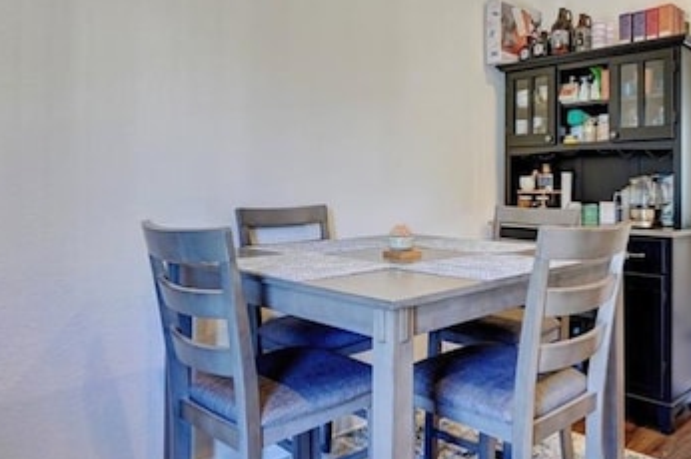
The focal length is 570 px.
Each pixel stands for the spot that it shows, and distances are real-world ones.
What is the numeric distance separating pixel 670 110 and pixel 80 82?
2.40 meters

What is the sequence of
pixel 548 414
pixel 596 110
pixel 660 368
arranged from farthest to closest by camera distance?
1. pixel 596 110
2. pixel 660 368
3. pixel 548 414

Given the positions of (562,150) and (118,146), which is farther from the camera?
(562,150)

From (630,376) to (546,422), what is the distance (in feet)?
4.69

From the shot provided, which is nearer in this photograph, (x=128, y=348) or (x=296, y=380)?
(x=296, y=380)

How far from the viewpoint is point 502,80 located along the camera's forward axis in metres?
3.28

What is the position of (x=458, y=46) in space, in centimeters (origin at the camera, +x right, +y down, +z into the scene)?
(62, -101, 302)

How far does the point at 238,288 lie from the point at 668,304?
1961 millimetres

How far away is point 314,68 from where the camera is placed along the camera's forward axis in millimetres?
2455

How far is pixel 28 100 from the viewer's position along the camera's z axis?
1.85 meters

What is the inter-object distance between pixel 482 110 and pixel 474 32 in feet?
1.46

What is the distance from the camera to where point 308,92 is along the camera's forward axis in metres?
2.45

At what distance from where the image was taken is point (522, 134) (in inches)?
124

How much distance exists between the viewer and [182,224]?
7.12 ft

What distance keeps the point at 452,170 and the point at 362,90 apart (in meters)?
0.74

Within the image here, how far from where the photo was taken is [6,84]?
5.96 feet

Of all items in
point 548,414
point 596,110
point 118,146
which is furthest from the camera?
point 596,110

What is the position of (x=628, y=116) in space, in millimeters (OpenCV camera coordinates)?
(1423, -566, 2651)

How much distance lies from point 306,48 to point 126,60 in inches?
28.1

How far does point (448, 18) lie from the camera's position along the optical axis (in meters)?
2.95

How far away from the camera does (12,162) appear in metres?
1.84

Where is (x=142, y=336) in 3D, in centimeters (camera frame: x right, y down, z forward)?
(-65, 34, 211)

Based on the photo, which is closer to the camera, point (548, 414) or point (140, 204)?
point (548, 414)
